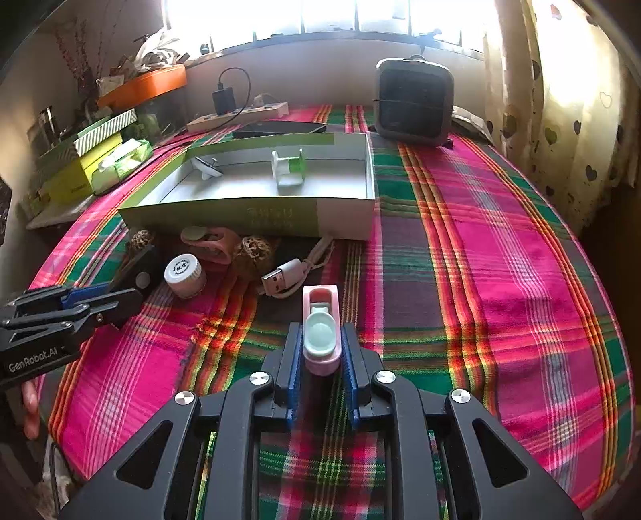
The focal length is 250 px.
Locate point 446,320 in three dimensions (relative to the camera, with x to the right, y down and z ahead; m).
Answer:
(0.074, 0.035, 0.129)

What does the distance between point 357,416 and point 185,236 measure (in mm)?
164

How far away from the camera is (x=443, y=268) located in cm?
15.6

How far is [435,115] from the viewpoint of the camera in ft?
0.891

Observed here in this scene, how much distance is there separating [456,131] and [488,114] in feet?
0.429

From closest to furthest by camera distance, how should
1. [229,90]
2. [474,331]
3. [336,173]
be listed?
[474,331], [336,173], [229,90]

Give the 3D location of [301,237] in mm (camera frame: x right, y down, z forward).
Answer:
(-14, -17, 185)

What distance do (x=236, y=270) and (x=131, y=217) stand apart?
0.473 ft

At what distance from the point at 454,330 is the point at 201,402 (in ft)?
0.429

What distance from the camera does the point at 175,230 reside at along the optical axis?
194mm

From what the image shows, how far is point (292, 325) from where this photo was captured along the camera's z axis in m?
0.110

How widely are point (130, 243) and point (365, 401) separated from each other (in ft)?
0.717

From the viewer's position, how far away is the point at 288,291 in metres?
0.147

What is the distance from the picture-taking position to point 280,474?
7.7 cm

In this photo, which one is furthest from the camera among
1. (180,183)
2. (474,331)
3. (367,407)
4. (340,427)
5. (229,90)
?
(229,90)

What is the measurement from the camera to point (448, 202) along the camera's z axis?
212 millimetres

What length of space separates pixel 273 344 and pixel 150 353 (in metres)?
0.084

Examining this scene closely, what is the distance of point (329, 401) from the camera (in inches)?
4.06

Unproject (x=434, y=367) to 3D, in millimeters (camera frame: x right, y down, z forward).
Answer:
(60, 55, 110)

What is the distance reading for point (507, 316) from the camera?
0.123m

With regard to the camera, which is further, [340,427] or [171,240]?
[171,240]

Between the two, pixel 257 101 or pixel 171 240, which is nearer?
pixel 171 240

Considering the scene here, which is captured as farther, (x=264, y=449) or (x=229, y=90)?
(x=229, y=90)
